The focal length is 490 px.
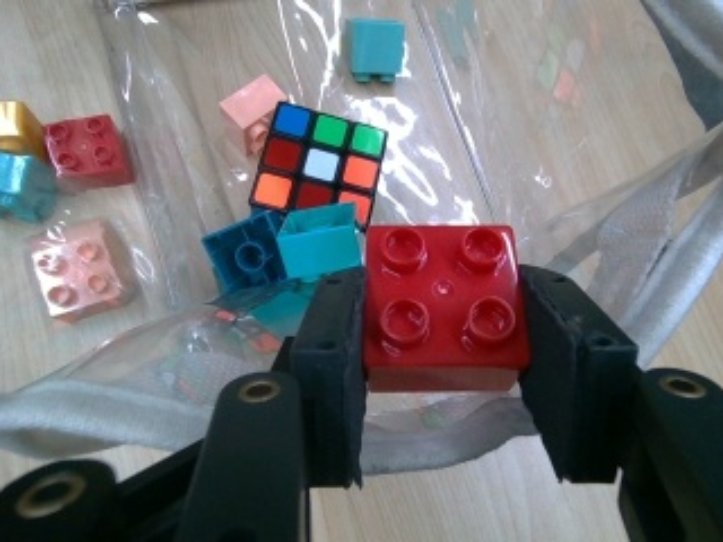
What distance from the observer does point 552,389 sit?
3.02 inches

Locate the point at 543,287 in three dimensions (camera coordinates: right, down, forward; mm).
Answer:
(33, 3, 87)

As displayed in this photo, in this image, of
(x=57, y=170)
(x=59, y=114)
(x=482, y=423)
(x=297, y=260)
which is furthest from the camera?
(x=59, y=114)

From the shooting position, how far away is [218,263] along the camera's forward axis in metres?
0.220

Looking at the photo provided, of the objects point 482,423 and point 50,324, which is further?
point 50,324

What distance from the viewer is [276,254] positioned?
221mm

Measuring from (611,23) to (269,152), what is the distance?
0.987ft

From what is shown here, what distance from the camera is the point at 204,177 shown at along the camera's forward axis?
282mm

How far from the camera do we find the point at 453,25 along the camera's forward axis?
336 millimetres

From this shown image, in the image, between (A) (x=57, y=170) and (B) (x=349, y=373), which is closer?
(B) (x=349, y=373)

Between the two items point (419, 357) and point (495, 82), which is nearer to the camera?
point (419, 357)

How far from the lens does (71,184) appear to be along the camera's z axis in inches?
10.25

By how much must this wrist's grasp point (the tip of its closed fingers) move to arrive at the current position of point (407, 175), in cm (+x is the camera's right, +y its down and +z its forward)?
(1.1, -6.6, 19.2)

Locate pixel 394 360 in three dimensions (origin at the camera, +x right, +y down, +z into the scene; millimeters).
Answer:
(6, 16, 89)

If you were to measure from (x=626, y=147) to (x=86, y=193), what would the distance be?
1.129ft

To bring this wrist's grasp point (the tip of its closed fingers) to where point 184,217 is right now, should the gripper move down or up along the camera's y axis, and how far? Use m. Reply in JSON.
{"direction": "up", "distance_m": 0.035}

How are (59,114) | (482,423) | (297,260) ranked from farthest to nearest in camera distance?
(59,114)
(297,260)
(482,423)

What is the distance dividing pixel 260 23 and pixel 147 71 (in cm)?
7.4

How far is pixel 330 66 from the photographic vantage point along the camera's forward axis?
312 mm

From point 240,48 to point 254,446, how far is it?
298 mm

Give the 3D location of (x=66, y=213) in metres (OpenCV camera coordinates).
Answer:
(-0.152, -0.030, 0.266)

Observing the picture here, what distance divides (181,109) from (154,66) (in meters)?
0.031

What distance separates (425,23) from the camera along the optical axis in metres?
0.332

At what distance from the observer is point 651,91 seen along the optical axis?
353mm

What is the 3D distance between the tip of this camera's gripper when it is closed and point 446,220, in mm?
196

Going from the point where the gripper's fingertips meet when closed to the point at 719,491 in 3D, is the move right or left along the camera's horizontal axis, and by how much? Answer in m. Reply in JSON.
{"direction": "right", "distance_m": 0.018}

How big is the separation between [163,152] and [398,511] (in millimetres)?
233
